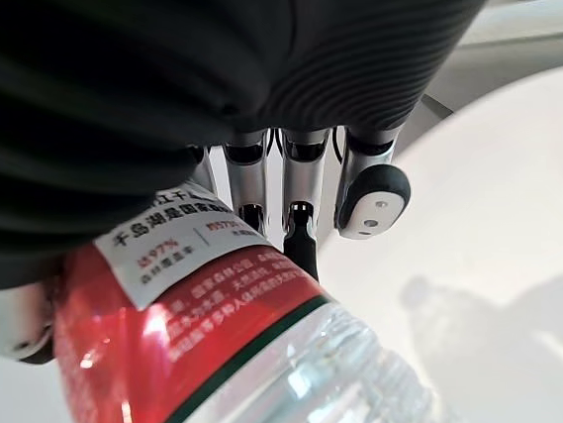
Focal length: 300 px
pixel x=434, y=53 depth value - 0.063 metres
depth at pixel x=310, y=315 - 0.062 metres
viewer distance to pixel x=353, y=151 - 0.105 metres
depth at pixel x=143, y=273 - 0.063 metres
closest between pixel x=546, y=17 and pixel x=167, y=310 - pixel x=167, y=310
